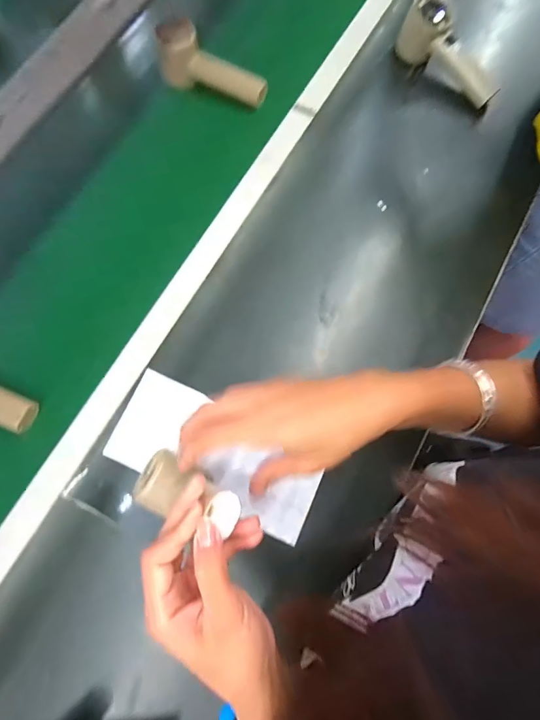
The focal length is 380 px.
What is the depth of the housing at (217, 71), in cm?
51.0
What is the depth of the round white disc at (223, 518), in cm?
25.6
